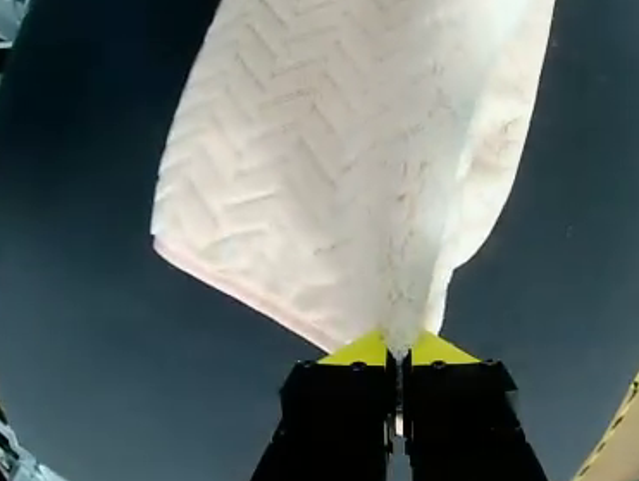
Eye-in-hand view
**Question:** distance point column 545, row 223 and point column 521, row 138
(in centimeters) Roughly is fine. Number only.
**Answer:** 7

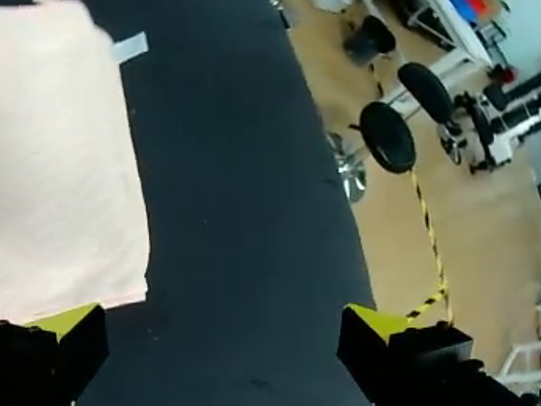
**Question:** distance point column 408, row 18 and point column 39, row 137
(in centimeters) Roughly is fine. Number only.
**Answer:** 293

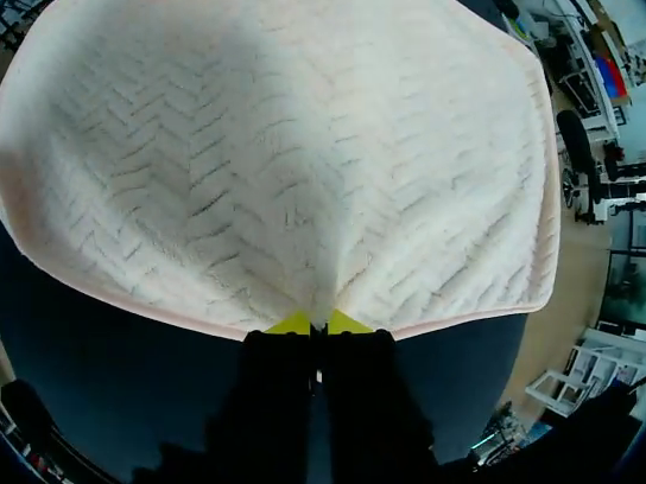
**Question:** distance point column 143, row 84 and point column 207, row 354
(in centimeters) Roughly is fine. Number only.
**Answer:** 19

